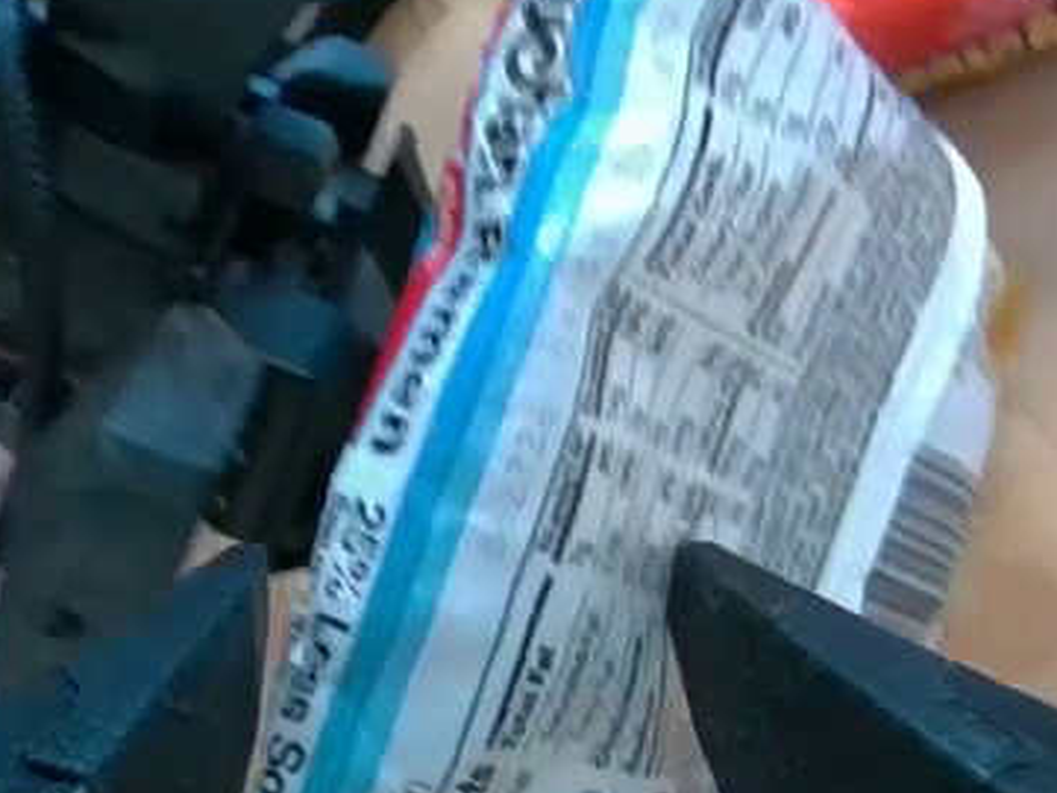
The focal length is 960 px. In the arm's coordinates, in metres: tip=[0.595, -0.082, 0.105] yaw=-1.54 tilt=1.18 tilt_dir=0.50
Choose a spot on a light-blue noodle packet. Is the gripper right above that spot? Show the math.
Light-blue noodle packet: at (647, 412)
Going straight down, the gripper lands at: (854, 749)
Offset right in the picture ≈ 0.023 m (measured in the arm's xy plane; from this camera angle, the point appears left of the landing spot)
Offset up in the picture ≈ 0.014 m
Picture right, in the arm's axes = (cos(yaw), sin(yaw)) = (cos(-1.54), sin(-1.54)) = (0.031, -1.000)
Picture up, in the arm's axes = (-sin(yaw), cos(yaw)) = (1.000, 0.031)
Move = offset right × picture right + offset up × picture up = 0.023 × (0.031, -1.000) + 0.014 × (1.000, 0.031) = (0.015, -0.023) m
New position = tip + move = (0.595, -0.082) + (0.015, -0.023) = (0.610, -0.105) m
Length of the move = √(0.015² + (-0.023)²) = 0.027 m
Lined up (within 0.02 m)? 0.027 ≥ 0.02, so no
